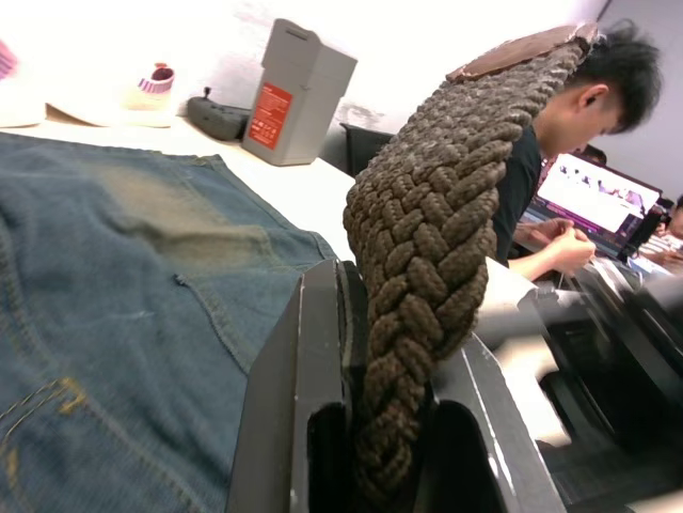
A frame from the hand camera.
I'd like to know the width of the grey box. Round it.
5 inches
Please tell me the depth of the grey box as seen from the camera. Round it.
23 inches
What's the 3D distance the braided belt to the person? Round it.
41 inches
